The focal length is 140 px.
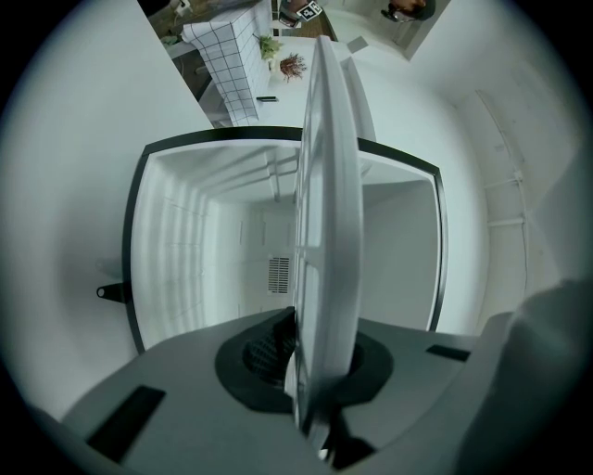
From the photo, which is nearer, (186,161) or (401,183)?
(186,161)

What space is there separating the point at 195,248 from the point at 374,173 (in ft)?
1.18

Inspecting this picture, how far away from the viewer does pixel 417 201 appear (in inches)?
7.11

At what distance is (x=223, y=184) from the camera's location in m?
0.23

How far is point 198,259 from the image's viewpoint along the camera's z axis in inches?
10.86

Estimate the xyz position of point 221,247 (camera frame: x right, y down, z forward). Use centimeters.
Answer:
(-19.6, 2.3, 33.7)

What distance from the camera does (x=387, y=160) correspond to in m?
0.15

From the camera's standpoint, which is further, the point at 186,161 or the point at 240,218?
the point at 240,218

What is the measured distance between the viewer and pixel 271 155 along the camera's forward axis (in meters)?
0.16

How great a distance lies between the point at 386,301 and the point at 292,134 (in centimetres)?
32.1

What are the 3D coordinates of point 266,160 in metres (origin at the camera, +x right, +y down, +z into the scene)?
(-0.040, -0.101, 0.167)

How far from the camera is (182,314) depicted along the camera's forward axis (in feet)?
0.70

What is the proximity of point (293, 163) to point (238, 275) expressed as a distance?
0.29 m

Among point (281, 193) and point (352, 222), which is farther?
point (281, 193)

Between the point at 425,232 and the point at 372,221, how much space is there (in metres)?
0.14

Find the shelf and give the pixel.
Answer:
(325,232)

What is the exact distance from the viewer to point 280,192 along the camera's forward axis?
0.27 metres

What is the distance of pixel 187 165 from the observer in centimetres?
15.9
